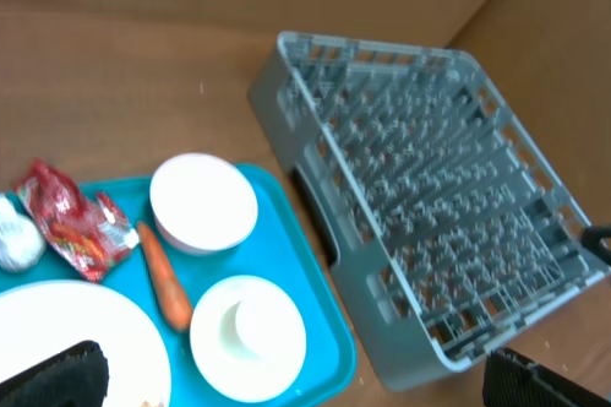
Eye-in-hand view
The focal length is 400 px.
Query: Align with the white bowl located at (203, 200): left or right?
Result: left
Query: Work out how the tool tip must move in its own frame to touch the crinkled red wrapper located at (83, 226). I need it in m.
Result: 0.212 left, 0.106 down, 0.282 forward
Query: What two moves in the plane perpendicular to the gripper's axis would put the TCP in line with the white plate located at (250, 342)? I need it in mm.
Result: 40 left, 173 down
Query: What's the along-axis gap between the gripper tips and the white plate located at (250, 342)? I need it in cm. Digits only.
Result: 19.2
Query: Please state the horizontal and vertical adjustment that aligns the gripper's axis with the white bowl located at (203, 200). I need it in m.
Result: 0.109 left, 0.111 down
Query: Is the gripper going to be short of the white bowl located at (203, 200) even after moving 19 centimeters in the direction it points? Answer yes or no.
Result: yes
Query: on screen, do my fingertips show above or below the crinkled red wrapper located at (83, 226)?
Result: below
